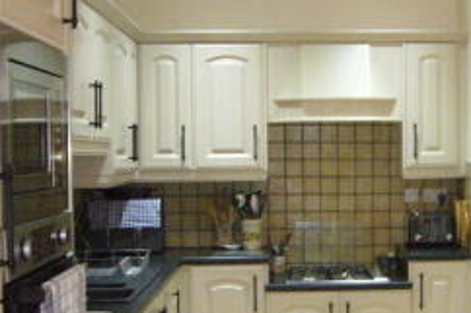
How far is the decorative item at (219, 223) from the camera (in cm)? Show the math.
Endpoints: (216, 196), (231, 249)
True size ~ 31.8 cm
Size in the image = sqrt((231 - 216)**2 + (249 - 196)**2) = 55 px
Focal length ~ 920 px
Depth = focal length * true size / size in the image = 920 * 31.8 / 55 = 531.9 cm
